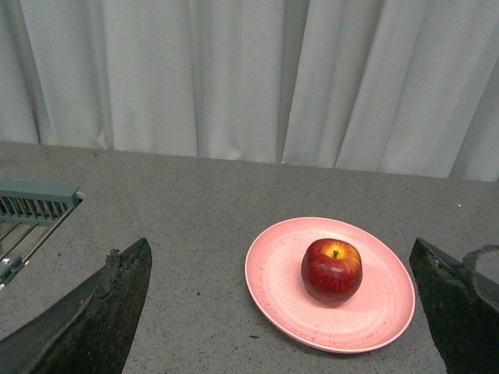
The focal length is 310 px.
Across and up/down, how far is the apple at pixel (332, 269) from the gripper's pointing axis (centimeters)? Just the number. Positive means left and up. [-9, -20]
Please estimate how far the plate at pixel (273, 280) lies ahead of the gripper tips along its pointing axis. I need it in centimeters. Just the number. 24
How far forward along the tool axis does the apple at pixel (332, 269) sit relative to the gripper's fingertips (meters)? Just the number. 0.20
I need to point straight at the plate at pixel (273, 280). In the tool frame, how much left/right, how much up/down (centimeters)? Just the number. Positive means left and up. [-2, -26]
